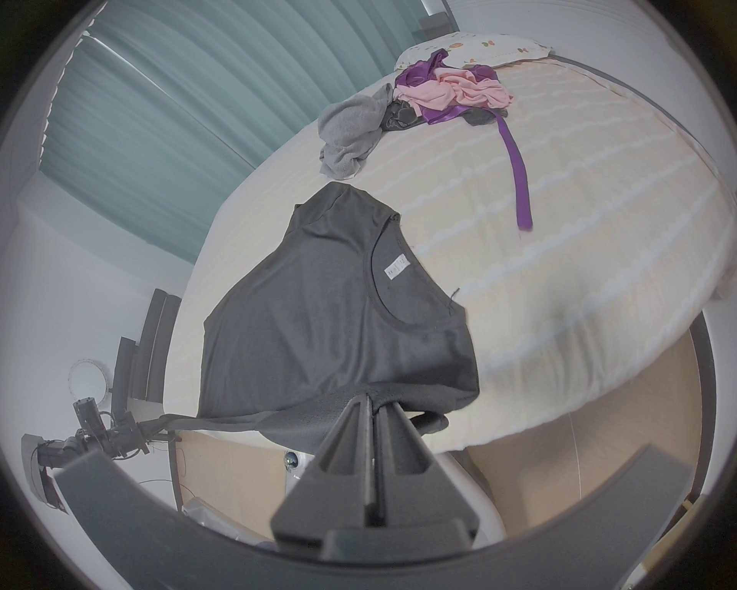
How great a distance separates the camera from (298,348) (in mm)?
277

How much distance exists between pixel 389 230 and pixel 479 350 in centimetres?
19.3

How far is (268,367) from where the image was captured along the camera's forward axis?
0.971ft

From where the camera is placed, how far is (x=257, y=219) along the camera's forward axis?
23.18 inches

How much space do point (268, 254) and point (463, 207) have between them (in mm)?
420

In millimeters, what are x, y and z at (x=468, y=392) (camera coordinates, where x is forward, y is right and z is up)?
(157, 90, -87)

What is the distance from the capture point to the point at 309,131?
0.81 metres

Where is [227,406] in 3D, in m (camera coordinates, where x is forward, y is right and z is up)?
(0.318, -0.285, -0.224)

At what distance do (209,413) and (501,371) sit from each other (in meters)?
0.56

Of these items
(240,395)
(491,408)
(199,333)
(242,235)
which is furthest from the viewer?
(242,235)

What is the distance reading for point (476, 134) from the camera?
27.1 centimetres

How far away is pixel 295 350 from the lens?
27.8 centimetres

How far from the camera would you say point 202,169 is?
1.19 meters

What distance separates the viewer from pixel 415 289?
22.2cm

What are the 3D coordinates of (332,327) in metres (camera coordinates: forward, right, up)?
(0.259, -0.047, -0.043)

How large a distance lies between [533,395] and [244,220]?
917mm

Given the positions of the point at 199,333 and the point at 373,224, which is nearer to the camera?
the point at 373,224

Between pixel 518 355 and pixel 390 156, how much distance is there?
0.41m

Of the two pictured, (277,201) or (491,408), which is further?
(277,201)

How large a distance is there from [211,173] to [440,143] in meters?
1.89

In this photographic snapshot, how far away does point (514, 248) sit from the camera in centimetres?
18.4

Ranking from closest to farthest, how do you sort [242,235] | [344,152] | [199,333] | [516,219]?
[516,219] → [344,152] → [199,333] → [242,235]

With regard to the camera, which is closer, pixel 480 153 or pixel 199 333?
pixel 480 153
